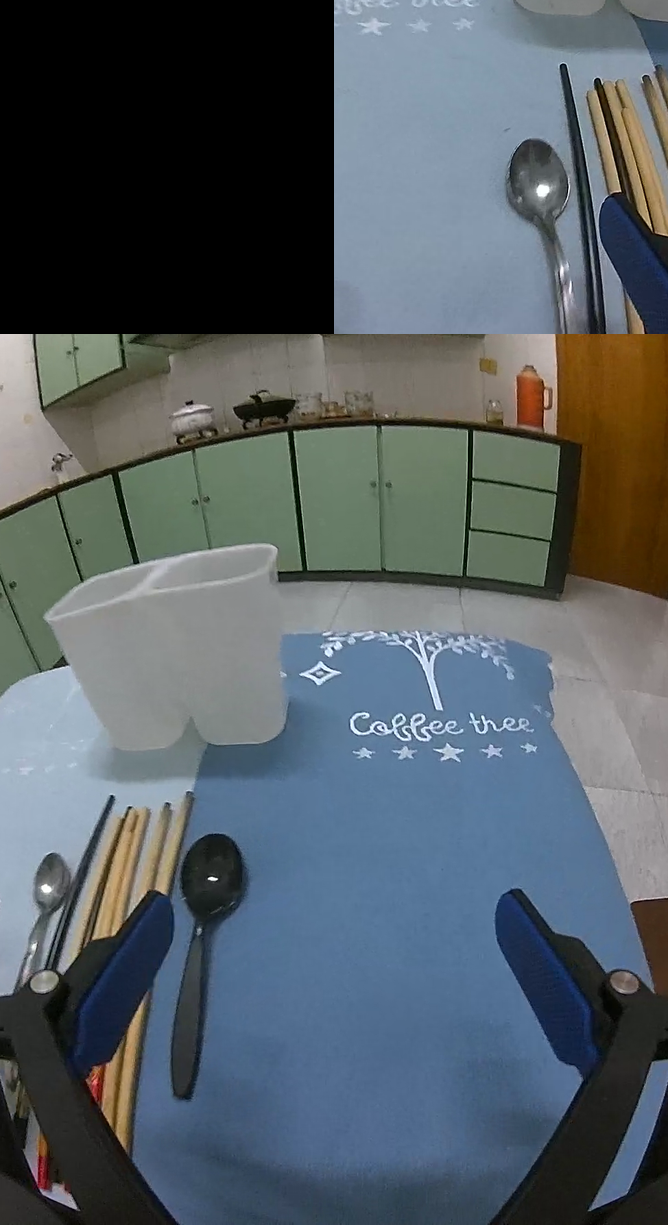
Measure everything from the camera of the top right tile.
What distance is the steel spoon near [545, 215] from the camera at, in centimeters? Approx. 17.0 cm
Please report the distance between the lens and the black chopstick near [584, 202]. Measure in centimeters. Approx. 17.5 cm
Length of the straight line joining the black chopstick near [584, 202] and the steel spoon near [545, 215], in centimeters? Approx. 1.9 cm
